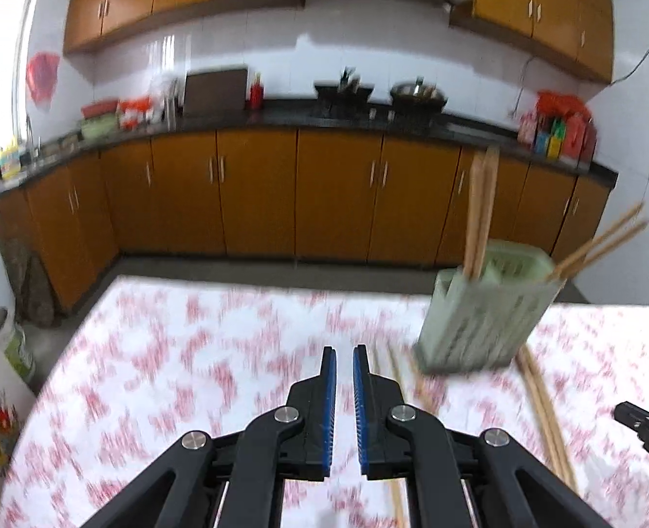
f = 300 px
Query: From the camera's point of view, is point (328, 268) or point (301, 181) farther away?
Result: point (328, 268)
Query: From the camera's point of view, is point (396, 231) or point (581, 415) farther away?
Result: point (396, 231)
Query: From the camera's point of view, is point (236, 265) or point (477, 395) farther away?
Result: point (236, 265)
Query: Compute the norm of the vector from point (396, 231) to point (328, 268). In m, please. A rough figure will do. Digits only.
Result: 0.4
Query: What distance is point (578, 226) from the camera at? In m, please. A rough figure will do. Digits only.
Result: 1.4
